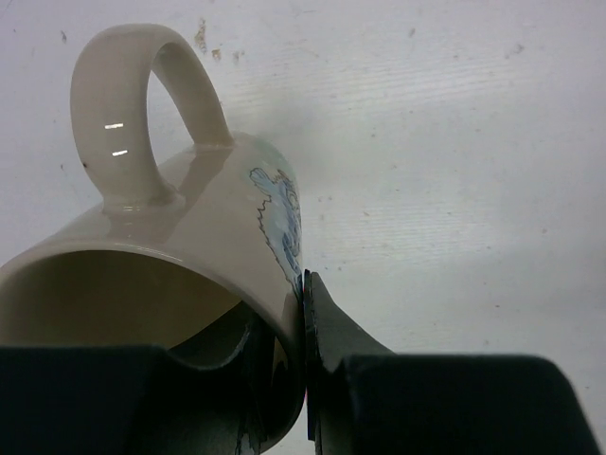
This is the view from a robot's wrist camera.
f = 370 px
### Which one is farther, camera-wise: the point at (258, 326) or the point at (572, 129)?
The point at (572, 129).

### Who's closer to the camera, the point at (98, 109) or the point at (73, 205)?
The point at (98, 109), it seems.

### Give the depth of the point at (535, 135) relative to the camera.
The camera is 26.8 centimeters from the point at (535, 135).

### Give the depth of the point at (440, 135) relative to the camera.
Depth: 26.9 centimeters.

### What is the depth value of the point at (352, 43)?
25.1 centimeters or so.

